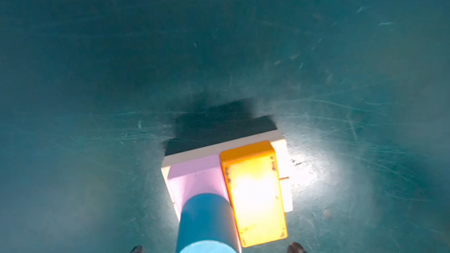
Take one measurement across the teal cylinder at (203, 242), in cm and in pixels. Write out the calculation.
True size ≈ 2.8 cm
Opposite edges: (177, 242), (238, 242)
Size in the image = 238 − 177 = 61 px
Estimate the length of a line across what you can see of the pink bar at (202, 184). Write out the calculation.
True size ≈ 3.1 cm
Opposite edges: (171, 193), (224, 179)
Size in the image = √((224 − 171)² + (193 − 179)²) = 55 px
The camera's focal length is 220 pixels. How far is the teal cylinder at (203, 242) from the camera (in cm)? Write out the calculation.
Depth = focal length × true size ÷ size in the image = 220 × 2.8 ÷ 61 = 10.1 cm
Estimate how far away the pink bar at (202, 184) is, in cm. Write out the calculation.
Depth = focal length × true size ÷ size in the image = 220 × 3.1 ÷ 55 = 12.4 cm
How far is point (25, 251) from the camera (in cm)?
17.2
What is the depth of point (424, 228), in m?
0.18
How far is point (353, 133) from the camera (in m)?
0.15
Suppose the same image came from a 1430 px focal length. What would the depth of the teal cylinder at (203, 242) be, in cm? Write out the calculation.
Depth = focal length × true size ÷ size in the image = 1430 × 2.8 ÷ 61 = 65.6 cm
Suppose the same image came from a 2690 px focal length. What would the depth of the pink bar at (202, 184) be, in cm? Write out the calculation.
Depth = focal length × true size ÷ size in the image = 2690 × 3.1 ÷ 55 = 151.6 cm
